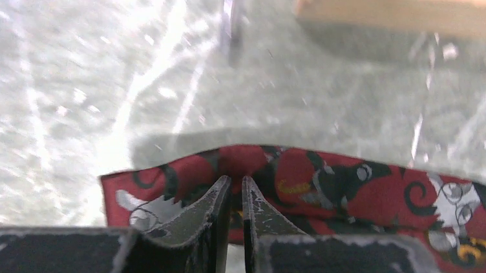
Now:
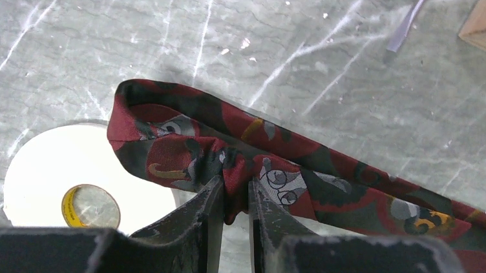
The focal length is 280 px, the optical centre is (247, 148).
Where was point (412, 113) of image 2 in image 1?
[283, 109]
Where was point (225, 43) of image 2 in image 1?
[60, 102]
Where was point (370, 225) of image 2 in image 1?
hidden
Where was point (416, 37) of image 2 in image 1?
[253, 29]
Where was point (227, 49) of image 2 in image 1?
[64, 108]
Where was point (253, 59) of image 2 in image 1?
[95, 108]
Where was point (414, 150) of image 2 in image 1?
[303, 145]
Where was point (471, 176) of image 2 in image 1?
[374, 152]
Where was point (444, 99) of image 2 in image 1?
[311, 82]
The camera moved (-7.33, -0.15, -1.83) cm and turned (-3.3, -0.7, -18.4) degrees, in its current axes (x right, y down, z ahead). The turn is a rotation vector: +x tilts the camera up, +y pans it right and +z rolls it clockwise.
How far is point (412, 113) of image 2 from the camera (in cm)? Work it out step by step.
Match in image 1: (283, 109)
Lens distortion: small
Corrected for the turn = (283, 109) rotated by (3.3, 0.7, 18.4) degrees = (300, 107)
Disparity in x = 300 - 412 = -112 px
Pixels from centre = 300 - 247 = 53 px
Depth = (focal length * move right - pixels from centre * move ahead) / disparity = (280 * (-7.33) - 53 * (-1.83)) / (-112) = (-2052.4 - (-96.99)) / (-112) = -1955.41 / (-112) = 17.5 cm
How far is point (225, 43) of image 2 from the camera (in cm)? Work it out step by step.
Match in image 1: (60, 102)
Lens distortion: small
Corrected for the turn = (60, 102) rotated by (3.3, 0.7, 18.4) degrees = (88, 29)
Disparity in x = 88 - 225 = -137 px
Pixels from centre = 88 - 247 = -159 px
Depth = (focal length * move right - pixels from centre * move ahead) / disparity = (280 * (-7.33) - (-159) * (-1.83)) / (-137) = (-2052.4 - 290.97) / (-137) = -2343.37 / (-137) = 17.1 cm
